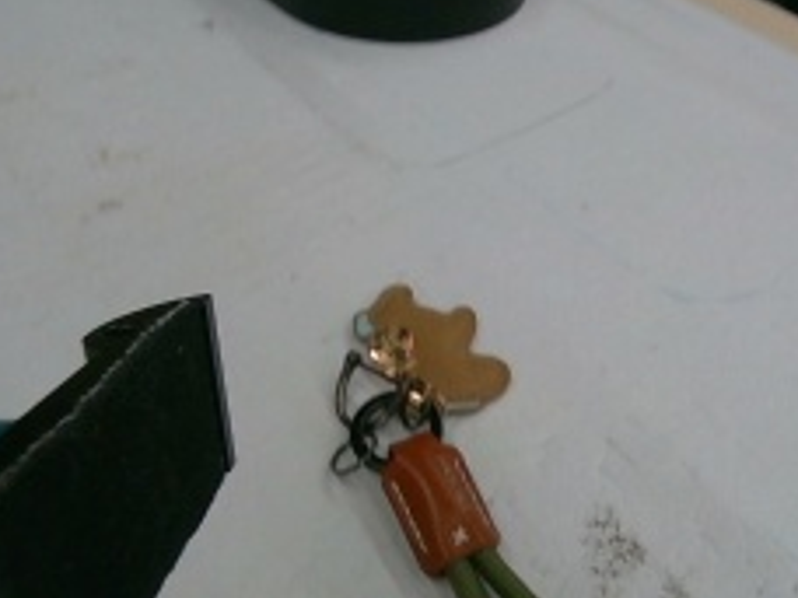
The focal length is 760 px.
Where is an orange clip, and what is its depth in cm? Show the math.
Pixel: (435, 494)
Edges: (406, 439), (464, 559)
Span in the image = √((464 − 406)² + (559 − 439)²) = 133 px
Actual span ≈ 3.7 cm
Distance from the camera = focal length × actual span / span in the image = 760 × 3.7 / 133 = 21.1 cm
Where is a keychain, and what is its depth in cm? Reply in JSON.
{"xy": [446, 379], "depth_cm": 24.2}
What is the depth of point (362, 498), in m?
0.217
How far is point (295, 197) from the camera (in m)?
0.304
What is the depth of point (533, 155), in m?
0.336
